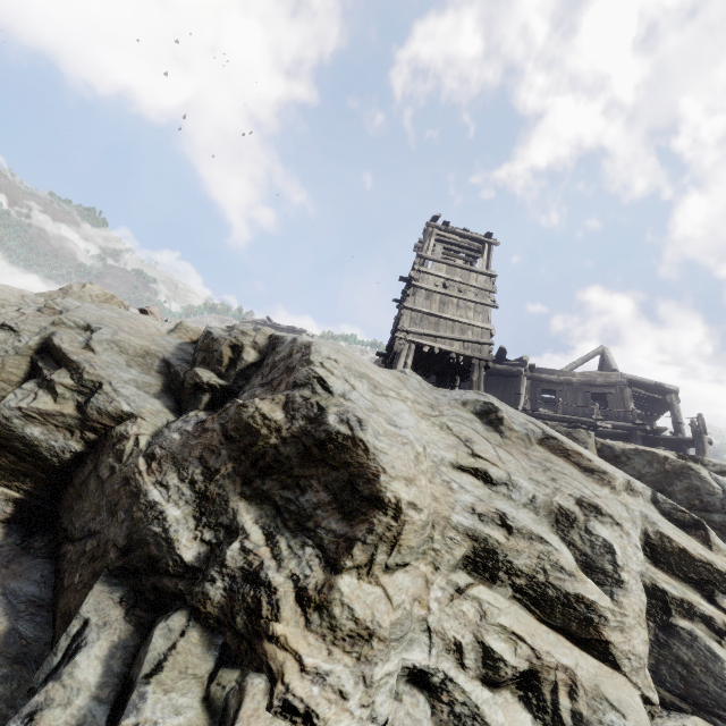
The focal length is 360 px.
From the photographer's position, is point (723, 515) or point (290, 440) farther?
point (723, 515)

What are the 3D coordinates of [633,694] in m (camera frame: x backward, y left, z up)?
(-3.59, -2.68, -3.28)

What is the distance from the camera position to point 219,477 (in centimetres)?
380

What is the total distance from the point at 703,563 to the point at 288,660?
5.57 m

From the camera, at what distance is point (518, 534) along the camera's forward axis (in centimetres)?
384

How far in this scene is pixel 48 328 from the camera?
6.04 meters

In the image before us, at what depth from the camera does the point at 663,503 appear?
5.61 metres

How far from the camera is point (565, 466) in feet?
17.4

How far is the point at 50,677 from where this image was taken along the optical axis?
2.89 m

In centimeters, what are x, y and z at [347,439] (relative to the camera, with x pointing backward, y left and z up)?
(-338, 14, -71)

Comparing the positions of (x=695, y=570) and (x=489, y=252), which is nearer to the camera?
(x=695, y=570)

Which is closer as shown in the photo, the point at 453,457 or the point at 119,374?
the point at 453,457

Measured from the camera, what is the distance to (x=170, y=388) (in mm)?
5957

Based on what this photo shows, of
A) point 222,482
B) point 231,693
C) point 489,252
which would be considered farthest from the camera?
point 489,252

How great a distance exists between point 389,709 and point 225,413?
3179 millimetres

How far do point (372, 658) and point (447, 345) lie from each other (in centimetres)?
1208

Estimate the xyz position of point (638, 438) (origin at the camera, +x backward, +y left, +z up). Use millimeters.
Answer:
(-15977, -12107, -3320)

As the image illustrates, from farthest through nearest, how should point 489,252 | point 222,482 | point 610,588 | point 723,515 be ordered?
point 489,252, point 723,515, point 610,588, point 222,482

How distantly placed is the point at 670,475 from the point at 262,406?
8295mm

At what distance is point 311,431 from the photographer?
357 cm

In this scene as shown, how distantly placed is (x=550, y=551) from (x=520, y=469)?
3.82ft

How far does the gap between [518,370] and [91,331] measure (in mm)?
18284

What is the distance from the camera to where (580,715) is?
3254 mm
